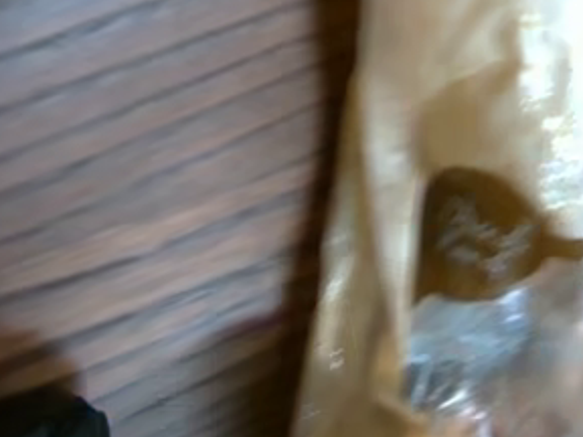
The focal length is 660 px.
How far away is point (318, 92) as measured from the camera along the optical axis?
103 mm

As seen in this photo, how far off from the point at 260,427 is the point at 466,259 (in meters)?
0.051

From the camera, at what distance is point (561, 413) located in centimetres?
11.0

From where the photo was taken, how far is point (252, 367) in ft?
0.385

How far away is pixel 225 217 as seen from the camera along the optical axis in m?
0.105

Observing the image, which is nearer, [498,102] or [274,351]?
[498,102]

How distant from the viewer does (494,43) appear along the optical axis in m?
0.087

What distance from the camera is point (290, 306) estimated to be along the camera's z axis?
11.6 cm

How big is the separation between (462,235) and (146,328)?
5.0 centimetres

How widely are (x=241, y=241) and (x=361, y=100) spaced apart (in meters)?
0.030

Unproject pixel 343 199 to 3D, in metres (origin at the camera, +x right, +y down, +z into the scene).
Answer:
(0.008, -0.003, 0.103)

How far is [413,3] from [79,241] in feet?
0.183

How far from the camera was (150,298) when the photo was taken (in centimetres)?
10.4

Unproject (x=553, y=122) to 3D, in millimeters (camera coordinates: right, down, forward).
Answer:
(38, -14, 91)

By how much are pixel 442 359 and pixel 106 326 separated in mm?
51

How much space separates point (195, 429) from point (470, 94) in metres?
0.073

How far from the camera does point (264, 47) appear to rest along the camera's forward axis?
3.82 inches

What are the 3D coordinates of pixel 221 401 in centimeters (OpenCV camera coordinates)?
(-1.1, 3.1, 11.7)

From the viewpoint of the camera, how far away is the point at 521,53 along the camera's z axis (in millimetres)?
87

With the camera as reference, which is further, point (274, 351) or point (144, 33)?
point (274, 351)
